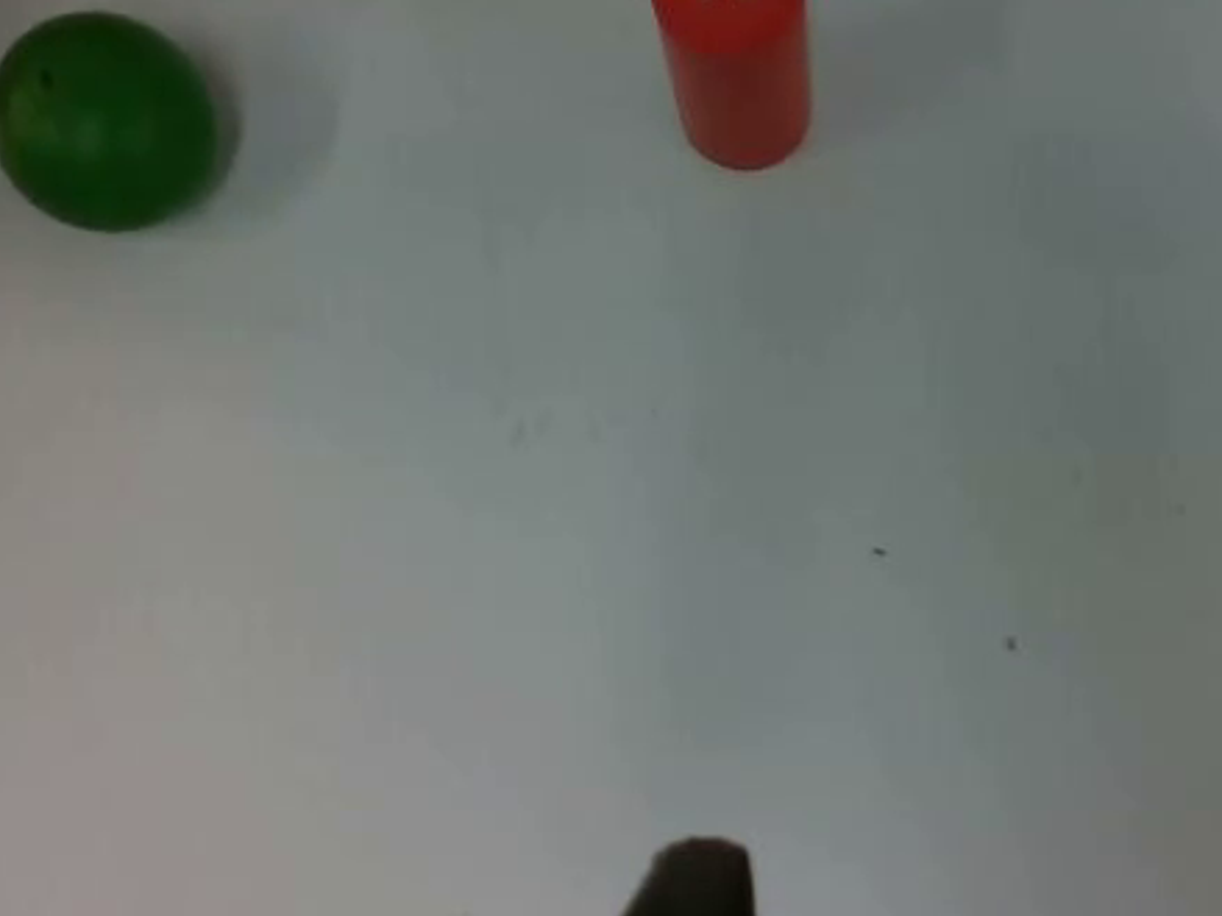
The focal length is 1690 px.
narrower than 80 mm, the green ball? Yes
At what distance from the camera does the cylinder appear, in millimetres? Approx. 319 mm
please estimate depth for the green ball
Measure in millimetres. Approx. 339 mm
